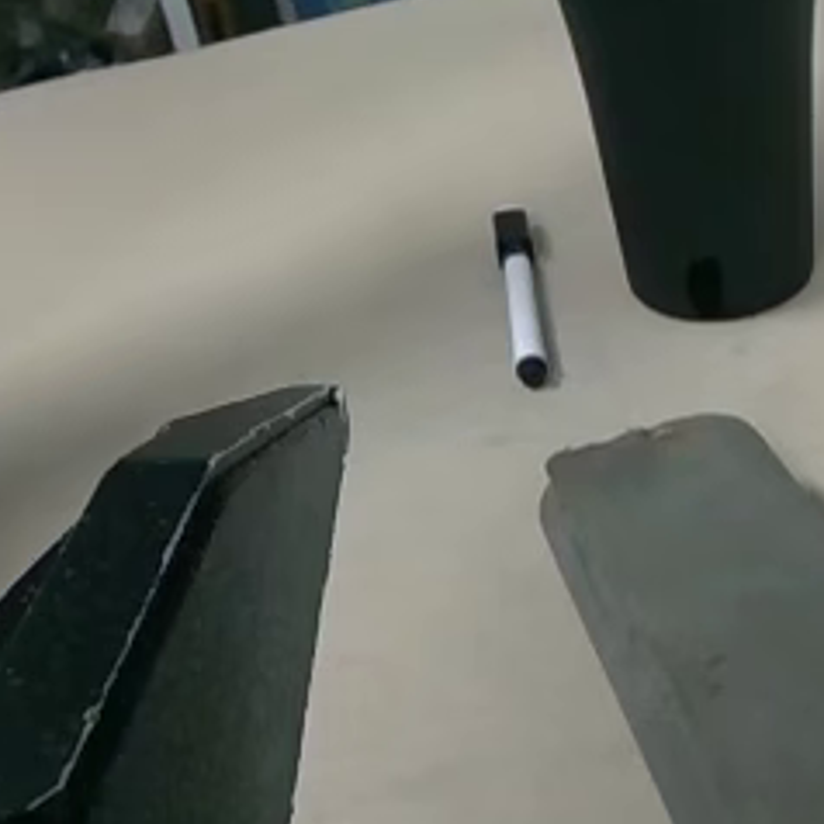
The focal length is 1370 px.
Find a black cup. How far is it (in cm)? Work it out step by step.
Location: (701, 195)
Edge pixels: (590, 102), (811, 102)
Apparent span = 811 − 590 = 221 px
Actual span ≈ 6.3 cm
Distance = focal length × actual span ÷ apparent span = 1370 × 6.3 ÷ 221 = 39.1 cm
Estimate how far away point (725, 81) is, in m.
0.370
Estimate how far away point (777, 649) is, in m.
0.258
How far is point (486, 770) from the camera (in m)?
0.275
